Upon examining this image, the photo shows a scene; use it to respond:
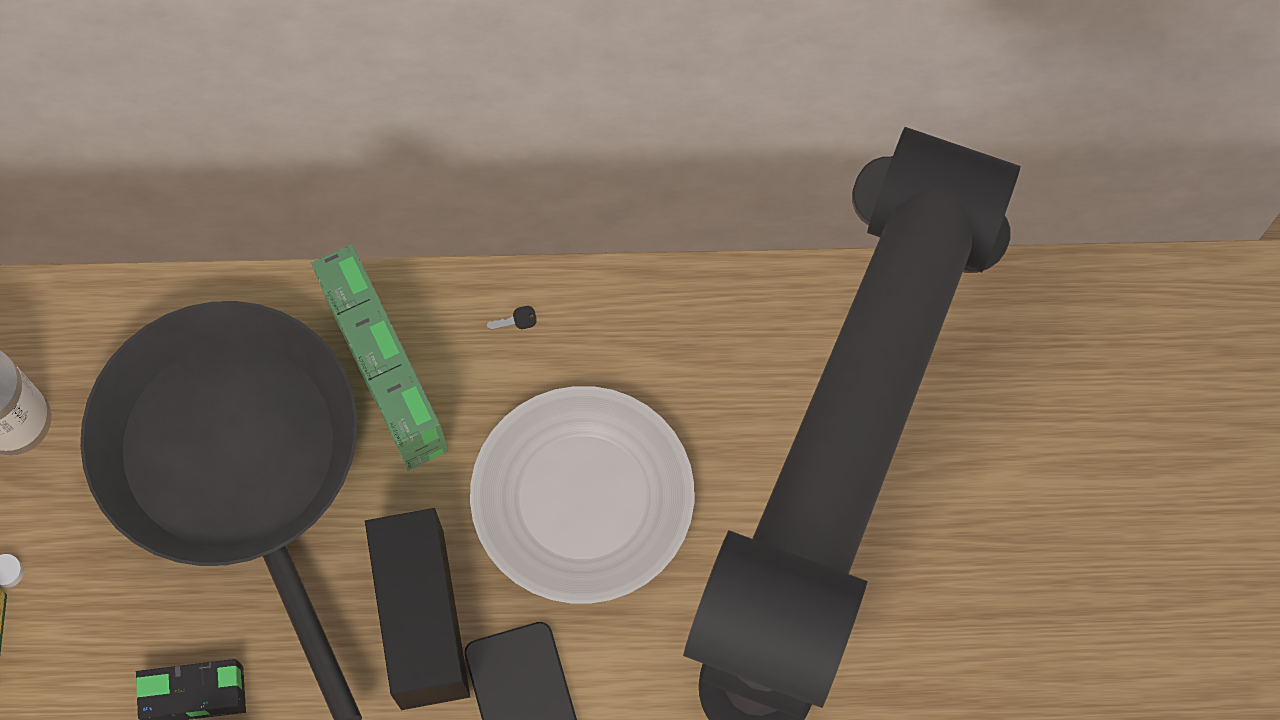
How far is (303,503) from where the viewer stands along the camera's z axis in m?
1.813

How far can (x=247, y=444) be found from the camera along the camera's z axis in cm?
183.0

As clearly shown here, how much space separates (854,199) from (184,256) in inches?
43.44

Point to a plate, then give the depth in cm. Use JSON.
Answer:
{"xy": [582, 494], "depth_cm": 181.6}

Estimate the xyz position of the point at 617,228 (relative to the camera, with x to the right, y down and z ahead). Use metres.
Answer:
(-0.025, -0.148, 2.327)

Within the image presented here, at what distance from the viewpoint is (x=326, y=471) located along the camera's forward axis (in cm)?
182.2

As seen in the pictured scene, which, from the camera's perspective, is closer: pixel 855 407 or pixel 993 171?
pixel 855 407

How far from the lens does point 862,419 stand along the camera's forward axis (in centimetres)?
120.2

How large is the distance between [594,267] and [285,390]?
0.984 feet

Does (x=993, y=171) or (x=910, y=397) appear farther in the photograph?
(x=993, y=171)

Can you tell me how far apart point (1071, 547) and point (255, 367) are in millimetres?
740

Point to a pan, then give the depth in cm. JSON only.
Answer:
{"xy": [226, 449], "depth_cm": 182.8}

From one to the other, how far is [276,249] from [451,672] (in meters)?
0.822

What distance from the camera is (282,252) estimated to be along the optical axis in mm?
2374

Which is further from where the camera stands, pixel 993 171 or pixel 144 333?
pixel 144 333

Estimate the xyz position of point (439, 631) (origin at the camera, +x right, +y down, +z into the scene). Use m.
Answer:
(-0.165, 0.223, 1.697)

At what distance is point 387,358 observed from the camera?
1.769 meters

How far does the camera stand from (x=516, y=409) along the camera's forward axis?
1826mm

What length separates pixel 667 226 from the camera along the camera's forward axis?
232.5 cm
